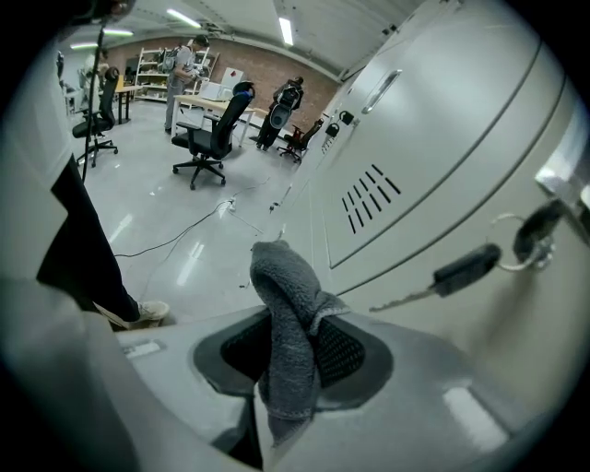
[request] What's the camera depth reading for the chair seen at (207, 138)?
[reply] It's about 113.4 centimetres away.
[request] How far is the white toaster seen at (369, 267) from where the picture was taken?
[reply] I can't see the white toaster here.
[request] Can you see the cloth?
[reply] yes
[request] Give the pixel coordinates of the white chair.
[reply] I can't find the white chair in this picture.
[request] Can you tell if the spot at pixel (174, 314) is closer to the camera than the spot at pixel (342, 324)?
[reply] no
